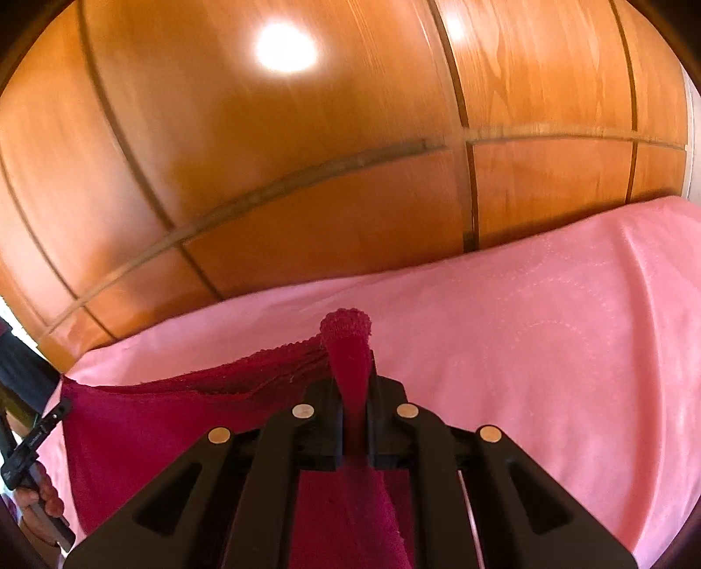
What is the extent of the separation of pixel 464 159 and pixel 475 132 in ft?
0.123

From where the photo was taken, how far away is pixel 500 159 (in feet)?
0.836

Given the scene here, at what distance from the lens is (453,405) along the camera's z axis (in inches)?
7.35

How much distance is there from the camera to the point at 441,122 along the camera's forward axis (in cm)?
23.7

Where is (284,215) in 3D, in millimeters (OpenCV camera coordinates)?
(-75, -95, 330)

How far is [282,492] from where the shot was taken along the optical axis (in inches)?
1.89

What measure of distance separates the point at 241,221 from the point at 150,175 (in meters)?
0.157

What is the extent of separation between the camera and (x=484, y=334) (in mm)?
218

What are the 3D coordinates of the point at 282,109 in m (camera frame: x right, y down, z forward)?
(-0.064, -0.193, 0.236)

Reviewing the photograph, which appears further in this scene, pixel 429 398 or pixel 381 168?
pixel 381 168

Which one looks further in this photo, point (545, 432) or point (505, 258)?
point (505, 258)

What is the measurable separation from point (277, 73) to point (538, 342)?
14.29 inches

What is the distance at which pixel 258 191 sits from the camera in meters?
0.306

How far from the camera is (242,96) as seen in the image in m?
0.223

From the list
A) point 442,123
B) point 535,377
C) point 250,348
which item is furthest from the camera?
point 250,348

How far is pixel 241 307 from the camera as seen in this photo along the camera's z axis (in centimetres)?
37.5

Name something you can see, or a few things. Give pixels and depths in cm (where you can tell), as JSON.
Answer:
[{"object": "pink sheet", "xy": [548, 350], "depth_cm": 17.9}, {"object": "cloth", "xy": [175, 420]}]

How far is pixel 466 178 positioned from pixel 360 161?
0.128 m
